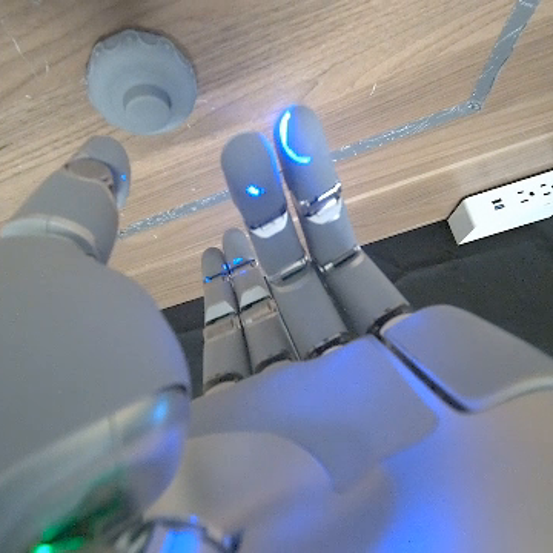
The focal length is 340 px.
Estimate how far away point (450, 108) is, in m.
0.300
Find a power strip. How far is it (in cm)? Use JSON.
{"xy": [516, 205], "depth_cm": 47.1}
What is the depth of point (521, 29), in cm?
24.1
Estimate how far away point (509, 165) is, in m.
0.430
